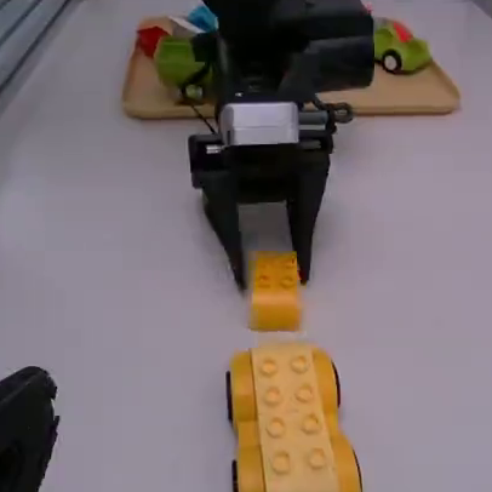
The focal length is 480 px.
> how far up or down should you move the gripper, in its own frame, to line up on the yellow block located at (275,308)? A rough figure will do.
down: 11 centimetres
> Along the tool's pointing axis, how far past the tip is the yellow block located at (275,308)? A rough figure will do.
approximately 18 centimetres
